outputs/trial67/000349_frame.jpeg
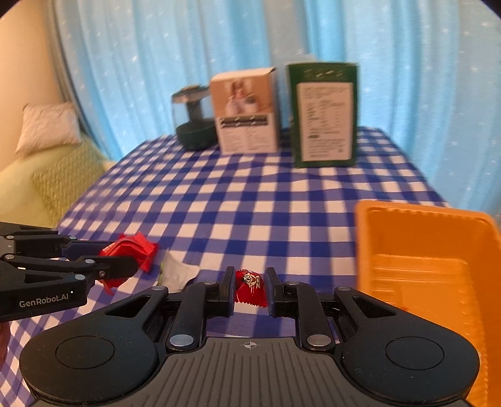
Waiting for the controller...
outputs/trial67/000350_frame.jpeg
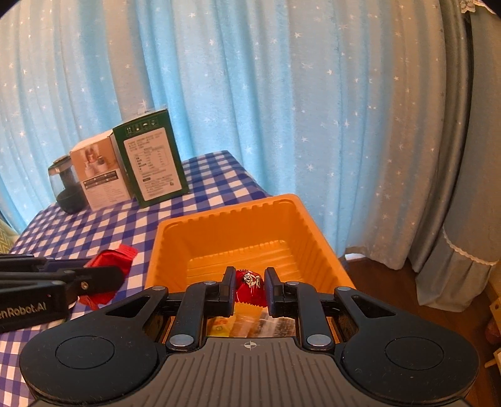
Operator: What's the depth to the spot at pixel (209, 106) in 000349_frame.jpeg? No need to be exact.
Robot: 22 in
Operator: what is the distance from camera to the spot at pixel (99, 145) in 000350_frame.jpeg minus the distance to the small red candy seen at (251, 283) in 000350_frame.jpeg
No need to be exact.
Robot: 14 in
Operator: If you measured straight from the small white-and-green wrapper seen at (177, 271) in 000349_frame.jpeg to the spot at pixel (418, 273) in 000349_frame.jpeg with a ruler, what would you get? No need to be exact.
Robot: 12 in
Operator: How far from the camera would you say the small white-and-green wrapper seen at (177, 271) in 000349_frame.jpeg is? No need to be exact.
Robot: 11 in
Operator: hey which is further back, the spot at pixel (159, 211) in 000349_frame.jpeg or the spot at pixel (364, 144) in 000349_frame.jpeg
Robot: the spot at pixel (364, 144) in 000349_frame.jpeg
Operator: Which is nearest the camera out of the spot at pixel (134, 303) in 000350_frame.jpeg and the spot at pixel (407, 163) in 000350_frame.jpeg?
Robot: the spot at pixel (134, 303) in 000350_frame.jpeg
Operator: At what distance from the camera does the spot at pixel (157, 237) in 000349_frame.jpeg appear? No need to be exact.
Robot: 14 in
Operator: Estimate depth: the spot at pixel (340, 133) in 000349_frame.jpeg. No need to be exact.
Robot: 16 in
